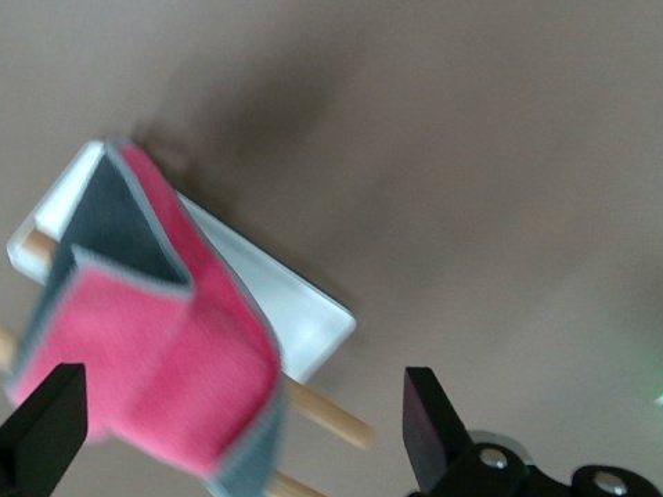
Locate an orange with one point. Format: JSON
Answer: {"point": null}
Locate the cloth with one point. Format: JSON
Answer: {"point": [150, 353]}
